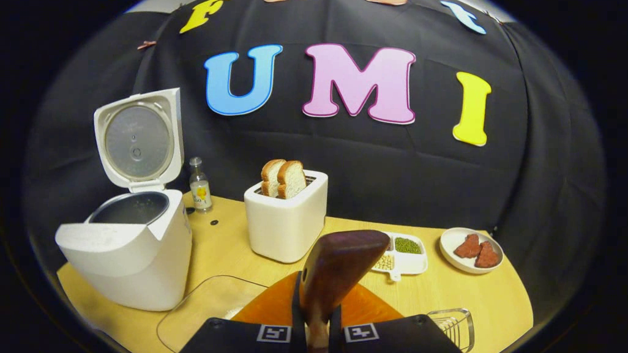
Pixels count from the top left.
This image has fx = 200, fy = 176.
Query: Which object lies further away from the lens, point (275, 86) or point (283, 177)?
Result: point (275, 86)
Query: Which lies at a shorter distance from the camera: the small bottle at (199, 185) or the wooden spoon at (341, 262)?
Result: wooden spoon
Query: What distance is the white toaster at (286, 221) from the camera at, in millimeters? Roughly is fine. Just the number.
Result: 340
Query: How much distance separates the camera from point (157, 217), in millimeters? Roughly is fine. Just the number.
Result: 247
